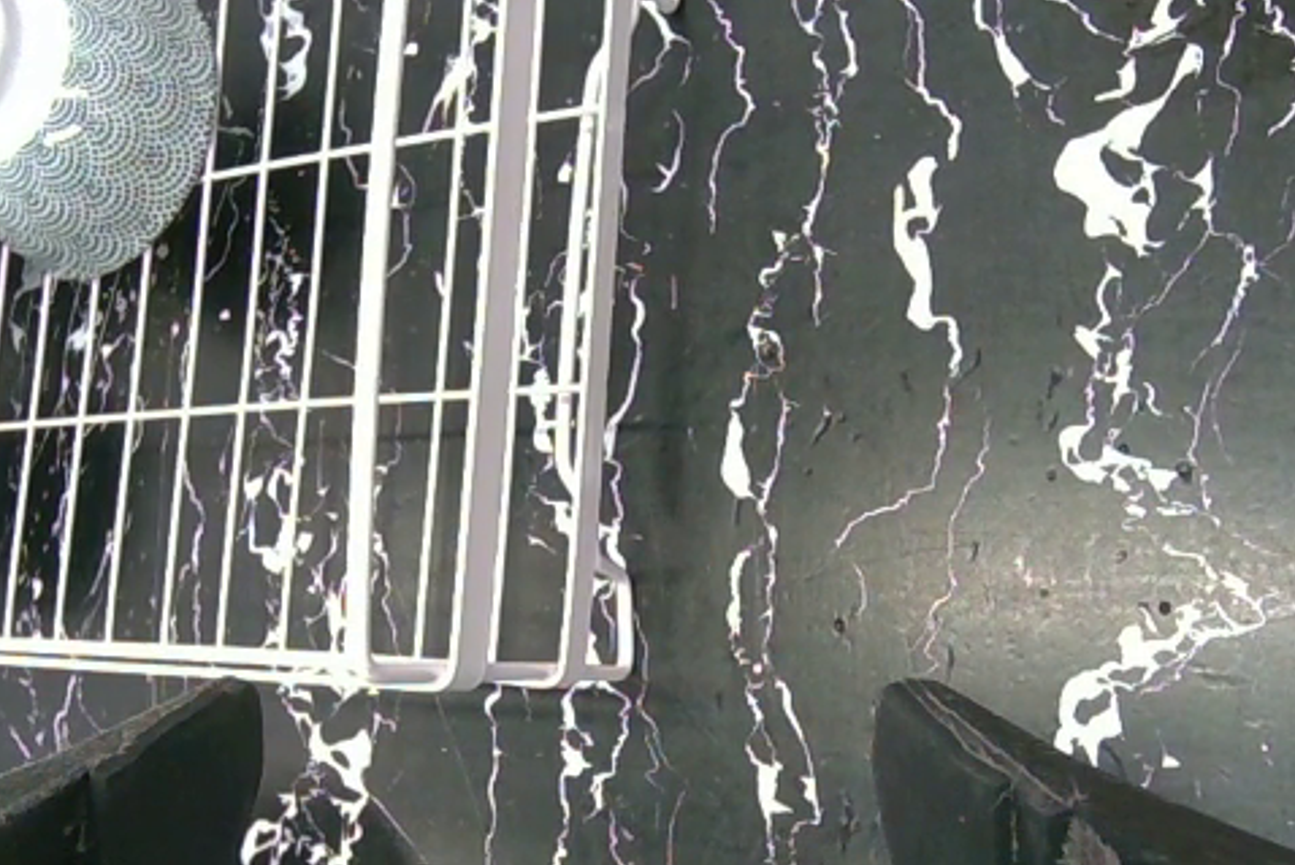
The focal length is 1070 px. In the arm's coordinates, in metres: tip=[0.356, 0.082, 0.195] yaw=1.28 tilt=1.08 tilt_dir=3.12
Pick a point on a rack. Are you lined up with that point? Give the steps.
Rack: pixel (489, 324)
Where the gripper would land if lowered straight down: (853, 712)
Gap right in the picture ~ -0.058 m
Gap up in the picture ~ 0.089 m
Picture right, in the arm's axes = (cos(yaw), sin(yaw)) = (cos(1.28), sin(1.28)) = (0.287, 0.958)
Picture up, in the arm's axes = (-sin(yaw), cos(yaw)) = (-0.958, 0.287)
Move = gap right * picture right + gap up * picture up = -0.058 * (0.287, 0.958) + 0.089 * (-0.958, 0.287) = (-0.102, -0.030) m
Goal = tip + move = (0.356, 0.082) + (-0.102, -0.030) = (0.254, 0.052) m
Length of the move = sqrt((-0.102)**2 + (-0.030)**2) = 0.106 m
Lined up (within 0.02 m)? 0.106 >= 0.02, so no
